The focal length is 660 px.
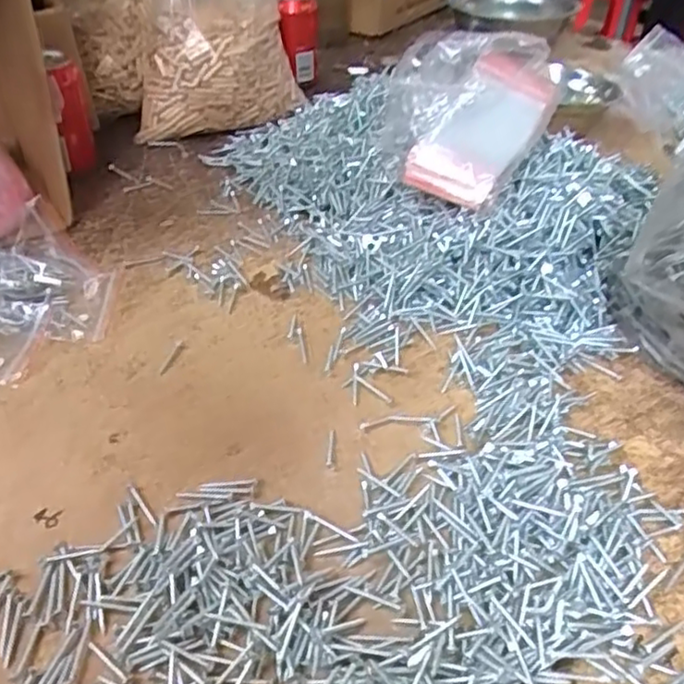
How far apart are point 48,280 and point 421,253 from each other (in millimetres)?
302

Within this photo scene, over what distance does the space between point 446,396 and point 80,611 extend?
26.2 cm

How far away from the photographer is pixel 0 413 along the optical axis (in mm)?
439

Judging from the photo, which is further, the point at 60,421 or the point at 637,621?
the point at 60,421

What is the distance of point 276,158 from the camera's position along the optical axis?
2.342ft

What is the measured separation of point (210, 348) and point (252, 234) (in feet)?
0.545

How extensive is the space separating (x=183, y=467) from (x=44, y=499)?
8.0cm

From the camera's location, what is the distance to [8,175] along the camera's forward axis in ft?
1.899

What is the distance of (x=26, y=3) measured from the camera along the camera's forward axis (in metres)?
0.544

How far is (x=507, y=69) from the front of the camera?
0.599 meters

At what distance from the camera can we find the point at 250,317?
528 millimetres

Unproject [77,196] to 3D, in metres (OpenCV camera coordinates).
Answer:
(-0.275, -0.151, 0.688)

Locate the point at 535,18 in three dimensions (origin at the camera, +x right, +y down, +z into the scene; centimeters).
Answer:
(30.3, -50.5, 103.8)

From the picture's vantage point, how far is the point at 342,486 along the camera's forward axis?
400 millimetres

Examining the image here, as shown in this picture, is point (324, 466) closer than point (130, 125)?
Yes

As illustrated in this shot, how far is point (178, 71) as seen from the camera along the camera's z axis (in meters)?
0.741

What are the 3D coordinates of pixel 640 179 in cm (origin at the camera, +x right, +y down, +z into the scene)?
(27.7, -15.1, 61.7)

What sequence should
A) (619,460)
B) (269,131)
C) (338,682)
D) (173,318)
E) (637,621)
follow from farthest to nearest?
(269,131) > (173,318) > (619,460) > (637,621) > (338,682)

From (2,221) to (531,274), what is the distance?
0.448m

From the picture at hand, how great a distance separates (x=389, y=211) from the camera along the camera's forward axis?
0.601 m

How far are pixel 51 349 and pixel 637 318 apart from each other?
0.437 m

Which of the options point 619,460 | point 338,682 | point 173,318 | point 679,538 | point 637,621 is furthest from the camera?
point 173,318

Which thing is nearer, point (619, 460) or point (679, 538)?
point (679, 538)
